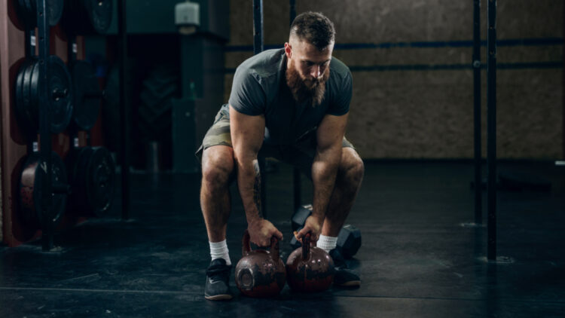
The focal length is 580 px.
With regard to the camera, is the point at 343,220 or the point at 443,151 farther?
the point at 443,151

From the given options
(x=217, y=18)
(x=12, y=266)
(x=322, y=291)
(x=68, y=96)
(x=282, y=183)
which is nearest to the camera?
(x=322, y=291)

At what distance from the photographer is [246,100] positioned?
1842 mm

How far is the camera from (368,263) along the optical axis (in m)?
2.36

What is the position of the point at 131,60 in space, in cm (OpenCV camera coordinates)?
(-184, -120, 701)

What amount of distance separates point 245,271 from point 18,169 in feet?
5.00

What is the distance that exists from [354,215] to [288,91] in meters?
1.85

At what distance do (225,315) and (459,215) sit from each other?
2.23 meters

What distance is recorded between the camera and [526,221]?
3303 mm

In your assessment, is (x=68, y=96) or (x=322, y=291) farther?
(x=68, y=96)

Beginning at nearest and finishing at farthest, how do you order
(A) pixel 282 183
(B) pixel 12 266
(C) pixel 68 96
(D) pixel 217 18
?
1. (B) pixel 12 266
2. (C) pixel 68 96
3. (A) pixel 282 183
4. (D) pixel 217 18

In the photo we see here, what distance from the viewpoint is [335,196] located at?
2.10 metres

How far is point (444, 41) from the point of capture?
7543 mm

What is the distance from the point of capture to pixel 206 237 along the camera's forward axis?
9.56 ft

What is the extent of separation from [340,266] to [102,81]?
164 inches

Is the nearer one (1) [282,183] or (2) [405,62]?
(1) [282,183]

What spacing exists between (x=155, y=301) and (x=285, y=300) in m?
0.42

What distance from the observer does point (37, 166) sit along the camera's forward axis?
9.08 feet

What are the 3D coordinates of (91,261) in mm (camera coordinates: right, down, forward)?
(-807, 434, 2434)

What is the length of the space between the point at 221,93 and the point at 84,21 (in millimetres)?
4486

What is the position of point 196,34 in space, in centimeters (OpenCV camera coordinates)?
(-99, -143, 659)

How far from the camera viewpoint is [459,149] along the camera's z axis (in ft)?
24.9

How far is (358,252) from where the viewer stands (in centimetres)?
258
